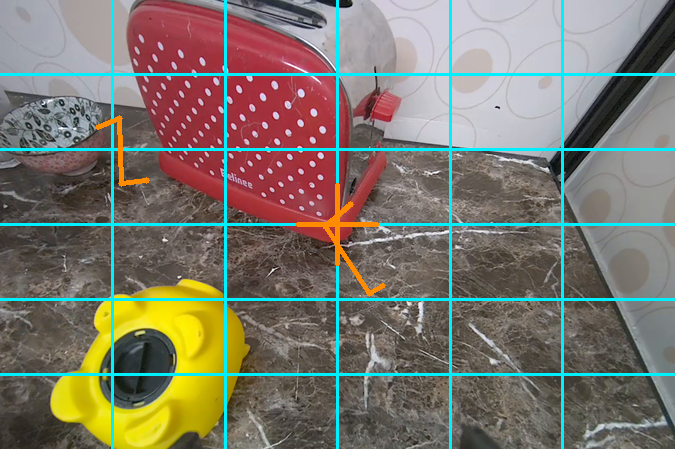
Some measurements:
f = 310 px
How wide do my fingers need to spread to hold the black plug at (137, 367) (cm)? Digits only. 4.5
